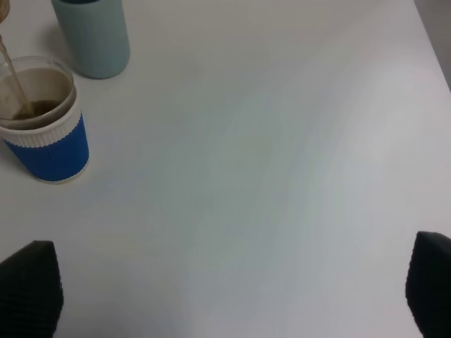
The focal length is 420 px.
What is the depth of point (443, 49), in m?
0.58
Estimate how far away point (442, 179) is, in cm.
41.0
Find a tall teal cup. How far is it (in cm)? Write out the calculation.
Location: (91, 34)
Endpoints: (66, 41), (127, 31)
Size in pixels = sqrt((127 - 66)^2 + (41 - 31)^2) = 62 px
Actual size: about 6.0 cm
Distance from the camera = focal length * actual size / size in pixels = 420 * 6.0 / 62 = 40.6 cm
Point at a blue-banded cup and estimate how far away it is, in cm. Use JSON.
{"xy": [46, 134], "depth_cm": 31.5}
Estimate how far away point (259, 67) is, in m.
0.50
